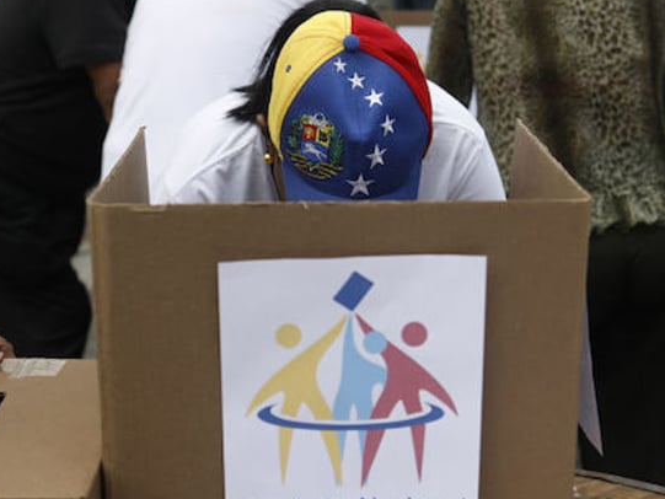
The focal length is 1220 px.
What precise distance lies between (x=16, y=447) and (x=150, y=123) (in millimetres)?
1321

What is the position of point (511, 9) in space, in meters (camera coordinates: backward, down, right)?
(-2.57, -0.50, 0.37)

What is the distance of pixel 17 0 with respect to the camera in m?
3.10

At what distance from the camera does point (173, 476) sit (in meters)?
1.18

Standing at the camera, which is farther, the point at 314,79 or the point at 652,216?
the point at 652,216

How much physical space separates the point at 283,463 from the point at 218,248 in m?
0.22

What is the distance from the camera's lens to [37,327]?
3351 mm

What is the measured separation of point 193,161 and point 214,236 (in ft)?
2.09

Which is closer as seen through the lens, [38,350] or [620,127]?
[620,127]

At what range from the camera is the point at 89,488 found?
1121 millimetres

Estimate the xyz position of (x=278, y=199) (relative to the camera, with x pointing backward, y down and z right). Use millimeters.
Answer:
(-1686, -69, -75)

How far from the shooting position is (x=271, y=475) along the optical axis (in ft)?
3.86

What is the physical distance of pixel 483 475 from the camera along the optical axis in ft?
3.94

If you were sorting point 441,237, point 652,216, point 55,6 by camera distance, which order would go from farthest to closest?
point 55,6 → point 652,216 → point 441,237

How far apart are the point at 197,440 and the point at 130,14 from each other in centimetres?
230

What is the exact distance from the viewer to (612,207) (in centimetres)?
257

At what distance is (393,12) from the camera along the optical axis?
3.31 meters

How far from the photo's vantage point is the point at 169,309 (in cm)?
114

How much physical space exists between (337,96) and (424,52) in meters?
2.02

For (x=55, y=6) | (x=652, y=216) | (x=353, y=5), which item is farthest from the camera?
(x=55, y=6)

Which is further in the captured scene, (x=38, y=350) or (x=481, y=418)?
(x=38, y=350)

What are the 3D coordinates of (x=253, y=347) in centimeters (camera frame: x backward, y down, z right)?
(-115, 9, -7)

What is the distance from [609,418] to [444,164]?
1293mm
